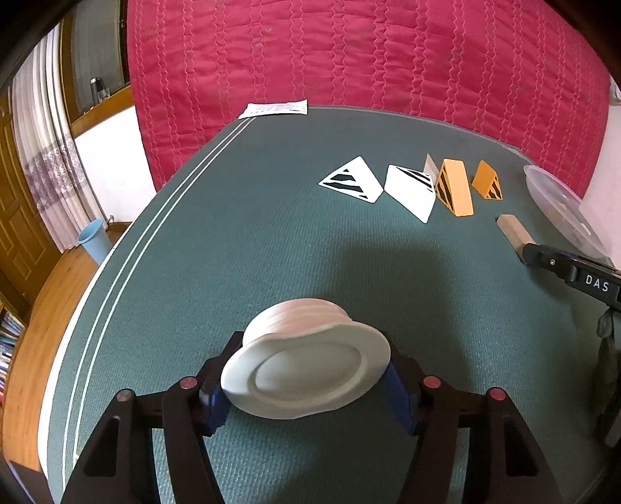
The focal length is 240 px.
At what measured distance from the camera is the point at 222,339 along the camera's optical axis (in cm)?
12.5

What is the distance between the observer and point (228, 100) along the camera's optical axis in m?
0.481

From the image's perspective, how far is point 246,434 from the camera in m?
0.093

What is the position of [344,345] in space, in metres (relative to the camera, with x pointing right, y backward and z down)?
(0.013, -0.086, 0.028)

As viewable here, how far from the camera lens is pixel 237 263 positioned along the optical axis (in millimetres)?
160

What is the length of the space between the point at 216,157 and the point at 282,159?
99 mm

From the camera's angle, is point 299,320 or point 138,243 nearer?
point 299,320

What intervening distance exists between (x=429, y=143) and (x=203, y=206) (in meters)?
0.362

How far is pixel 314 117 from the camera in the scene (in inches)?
15.56

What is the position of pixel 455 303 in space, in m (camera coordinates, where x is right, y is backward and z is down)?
(0.097, -0.139, 0.021)

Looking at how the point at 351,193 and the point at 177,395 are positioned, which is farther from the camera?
the point at 351,193

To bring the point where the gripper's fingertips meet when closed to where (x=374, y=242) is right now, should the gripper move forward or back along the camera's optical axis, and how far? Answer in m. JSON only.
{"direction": "forward", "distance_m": 0.044}

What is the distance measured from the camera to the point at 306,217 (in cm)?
19.2

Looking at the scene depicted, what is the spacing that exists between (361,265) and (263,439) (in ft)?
0.401

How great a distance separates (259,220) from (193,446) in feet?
0.554

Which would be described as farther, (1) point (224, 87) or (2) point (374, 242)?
(1) point (224, 87)

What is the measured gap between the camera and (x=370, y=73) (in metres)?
0.411

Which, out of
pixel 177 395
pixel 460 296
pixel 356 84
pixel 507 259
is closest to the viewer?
pixel 177 395

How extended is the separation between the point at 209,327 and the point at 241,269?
4.6 centimetres

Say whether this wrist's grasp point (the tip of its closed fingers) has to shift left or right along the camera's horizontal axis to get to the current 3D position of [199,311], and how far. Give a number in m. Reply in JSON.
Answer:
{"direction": "left", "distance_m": 0.069}

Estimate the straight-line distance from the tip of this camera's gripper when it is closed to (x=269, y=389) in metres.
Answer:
0.049

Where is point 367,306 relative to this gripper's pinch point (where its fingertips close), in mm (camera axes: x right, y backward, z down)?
(34, -9, -14)

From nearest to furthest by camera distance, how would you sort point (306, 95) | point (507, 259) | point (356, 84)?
point (507, 259), point (356, 84), point (306, 95)

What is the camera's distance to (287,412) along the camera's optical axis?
0.091 m

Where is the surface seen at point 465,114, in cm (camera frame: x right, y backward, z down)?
(40.9, -43.2, -41.9)

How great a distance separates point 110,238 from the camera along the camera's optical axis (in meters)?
1.167

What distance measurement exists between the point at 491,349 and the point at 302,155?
279mm
